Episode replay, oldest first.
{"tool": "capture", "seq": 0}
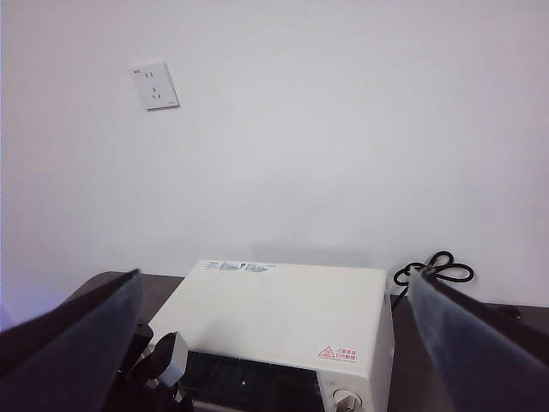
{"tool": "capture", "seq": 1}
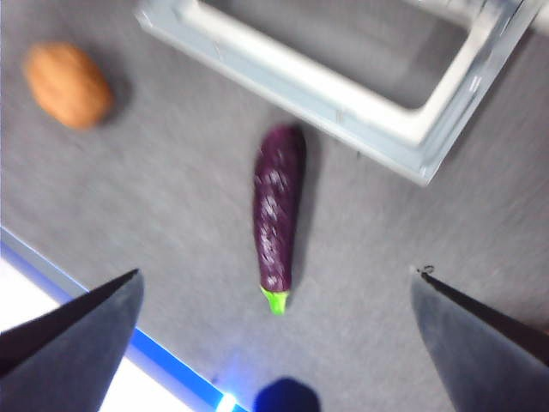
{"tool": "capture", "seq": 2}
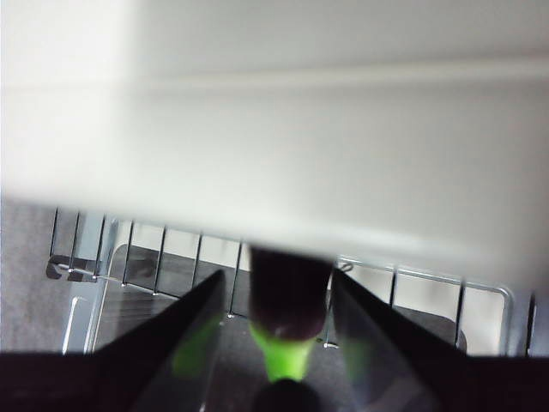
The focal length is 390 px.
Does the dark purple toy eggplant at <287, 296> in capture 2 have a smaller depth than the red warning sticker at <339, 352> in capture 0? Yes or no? Yes.
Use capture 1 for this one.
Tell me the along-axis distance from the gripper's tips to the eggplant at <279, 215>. 180 mm.
